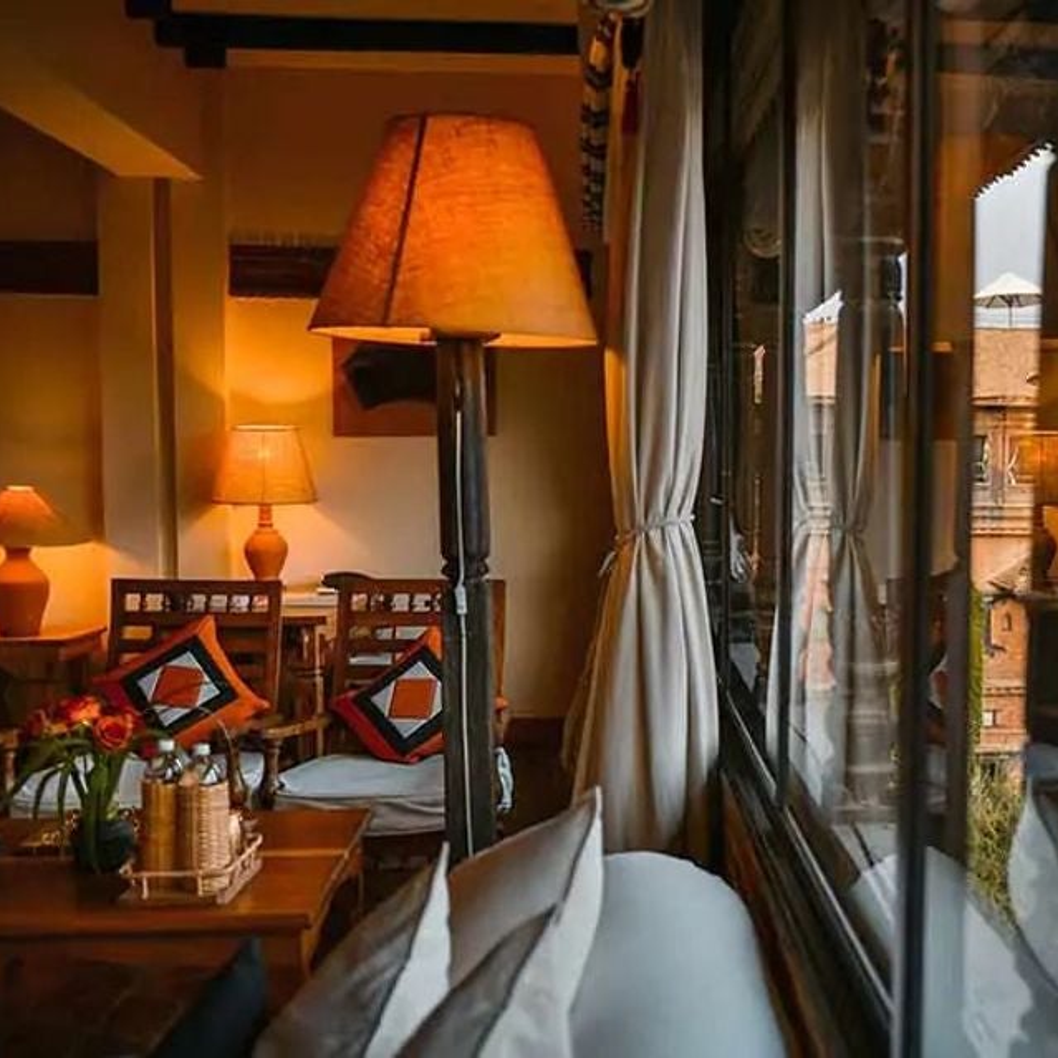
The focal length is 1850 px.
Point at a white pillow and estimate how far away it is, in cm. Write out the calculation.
Pixel: (532, 889)
Edges: (451, 966), (601, 831)
Apparent size = √((601 − 451)² + (966 − 831)²) = 202 px
True size ≈ 28.8 cm
Depth = focal length × true size ÷ apparent size = 1850 × 28.8 ÷ 202 = 263.8 cm
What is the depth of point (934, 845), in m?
2.29
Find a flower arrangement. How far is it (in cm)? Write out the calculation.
Pixel: (83, 769)
Edges: (70, 699), (101, 868)
Apparent size = √((101 − 70)² + (868 − 699)²) = 172 px
True size ≈ 34.5 cm
Depth = focal length × true size ÷ apparent size = 1850 × 34.5 ÷ 172 = 371.1 cm
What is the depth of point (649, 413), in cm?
373.9
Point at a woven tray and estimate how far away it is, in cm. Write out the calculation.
Pixel: (194, 883)
Edges: (118, 899), (262, 866)
Apparent size = √((262 − 118)² + (899 − 866)²) = 148 px
True size ≈ 28.1 cm
Depth = focal length × true size ÷ apparent size = 1850 × 28.1 ÷ 148 = 351.2 cm
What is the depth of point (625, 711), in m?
3.73
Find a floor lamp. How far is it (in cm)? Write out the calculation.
Pixel: (457, 302)
Edges: (452, 115), (474, 851)
Apparent size = √((474 − 452)² + (851 − 115)²) = 736 px
True size ≈ 125.7 cm
Depth = focal length × true size ÷ apparent size = 1850 × 125.7 ÷ 736 = 316.0 cm
